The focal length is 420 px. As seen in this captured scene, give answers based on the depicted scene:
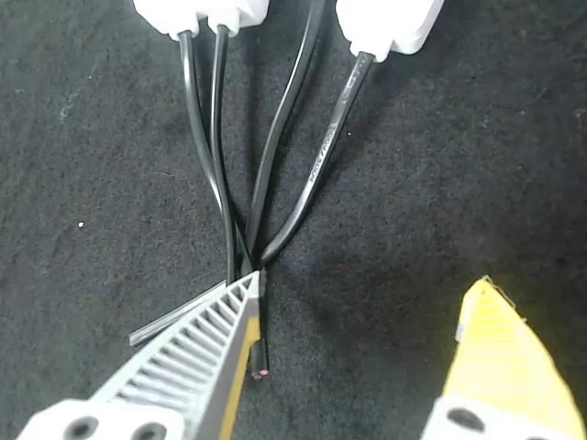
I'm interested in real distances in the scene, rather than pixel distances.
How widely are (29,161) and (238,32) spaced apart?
0.11m

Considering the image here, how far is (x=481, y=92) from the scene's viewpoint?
135 millimetres

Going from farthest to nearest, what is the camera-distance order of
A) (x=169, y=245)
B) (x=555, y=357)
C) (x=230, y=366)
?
(x=169, y=245) > (x=555, y=357) > (x=230, y=366)

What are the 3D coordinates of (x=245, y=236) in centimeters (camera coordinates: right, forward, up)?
(-1.4, 15.3, -0.8)

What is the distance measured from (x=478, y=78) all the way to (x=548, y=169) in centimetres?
3.6

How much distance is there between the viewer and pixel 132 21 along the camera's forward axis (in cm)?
18.2

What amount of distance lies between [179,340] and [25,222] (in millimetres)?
133

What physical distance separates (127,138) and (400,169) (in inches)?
4.43

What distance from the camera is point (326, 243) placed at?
0.14 metres

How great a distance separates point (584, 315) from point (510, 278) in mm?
22

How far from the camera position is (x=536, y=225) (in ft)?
0.41

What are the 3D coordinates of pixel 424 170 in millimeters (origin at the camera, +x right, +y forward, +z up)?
(46, 138, 15)

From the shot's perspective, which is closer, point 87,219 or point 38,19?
point 87,219

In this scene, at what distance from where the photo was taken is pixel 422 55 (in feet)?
0.47

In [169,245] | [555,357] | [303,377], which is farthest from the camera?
[169,245]

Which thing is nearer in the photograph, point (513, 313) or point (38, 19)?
point (513, 313)

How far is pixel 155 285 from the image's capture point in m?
0.17

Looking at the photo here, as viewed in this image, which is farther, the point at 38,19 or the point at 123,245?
the point at 38,19

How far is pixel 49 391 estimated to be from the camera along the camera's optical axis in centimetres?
17.4

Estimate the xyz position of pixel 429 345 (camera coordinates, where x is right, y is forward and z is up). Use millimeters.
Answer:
(46, 132, -41)

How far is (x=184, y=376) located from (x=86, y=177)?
0.412 ft

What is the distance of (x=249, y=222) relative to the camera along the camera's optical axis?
15.2cm

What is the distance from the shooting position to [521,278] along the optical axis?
0.412 feet
